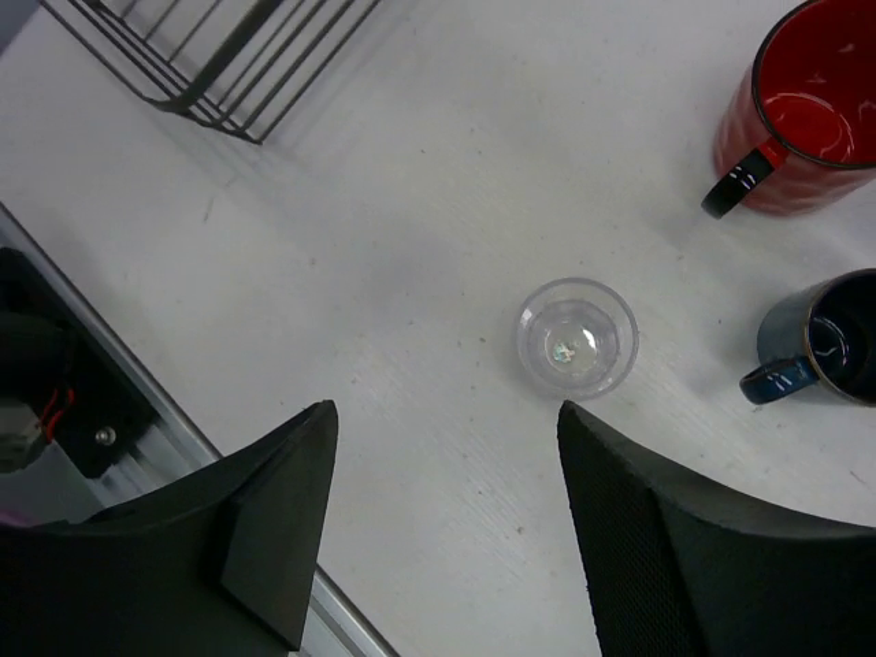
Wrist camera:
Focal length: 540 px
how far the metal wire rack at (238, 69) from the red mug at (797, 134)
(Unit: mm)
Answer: About 392 mm
